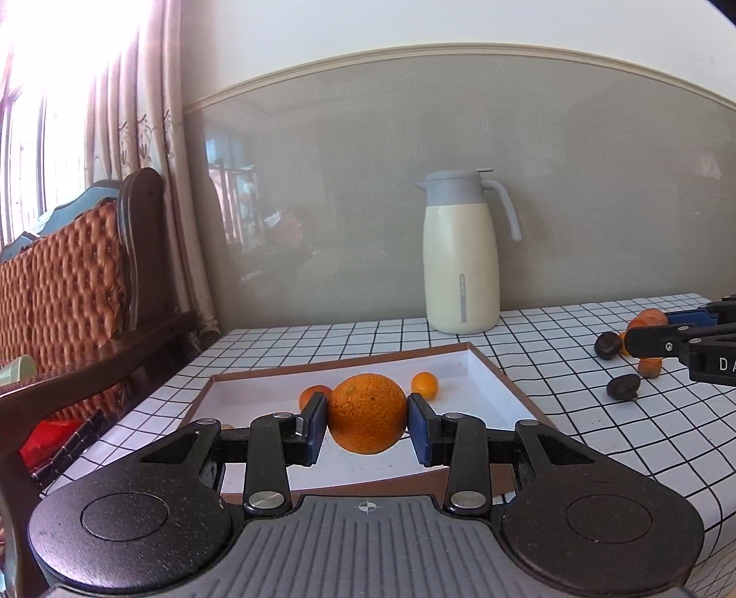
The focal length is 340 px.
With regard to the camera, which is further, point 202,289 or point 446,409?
point 202,289

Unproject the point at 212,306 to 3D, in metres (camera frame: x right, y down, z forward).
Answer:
(-0.368, -0.026, 0.761)

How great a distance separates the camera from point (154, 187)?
2.022ft

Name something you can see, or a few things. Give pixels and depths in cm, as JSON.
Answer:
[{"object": "checked tablecloth", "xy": [575, 415], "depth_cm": 31.1}, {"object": "brown-rimmed white tray", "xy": [507, 386], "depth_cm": 32.4}, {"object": "cream thermos jug", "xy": [463, 257], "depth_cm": 53.1}]

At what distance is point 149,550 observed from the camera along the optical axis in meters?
0.039

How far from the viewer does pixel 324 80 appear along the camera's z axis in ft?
1.954

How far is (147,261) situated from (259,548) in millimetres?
736

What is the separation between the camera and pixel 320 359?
1.799 ft

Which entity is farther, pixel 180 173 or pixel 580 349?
pixel 180 173

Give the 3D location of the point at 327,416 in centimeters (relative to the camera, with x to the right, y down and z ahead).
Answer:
(-1.6, 4.1, 13.8)

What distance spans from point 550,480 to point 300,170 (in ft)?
2.346

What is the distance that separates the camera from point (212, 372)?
0.533 metres

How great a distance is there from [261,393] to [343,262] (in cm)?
37.2

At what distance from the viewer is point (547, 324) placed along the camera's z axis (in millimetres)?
564

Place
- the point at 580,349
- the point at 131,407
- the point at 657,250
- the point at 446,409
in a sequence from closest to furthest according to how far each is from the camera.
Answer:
the point at 446,409, the point at 580,349, the point at 131,407, the point at 657,250

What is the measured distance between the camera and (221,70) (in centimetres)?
61.4

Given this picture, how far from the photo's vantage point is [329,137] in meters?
0.635

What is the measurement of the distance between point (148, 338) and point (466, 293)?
568 millimetres
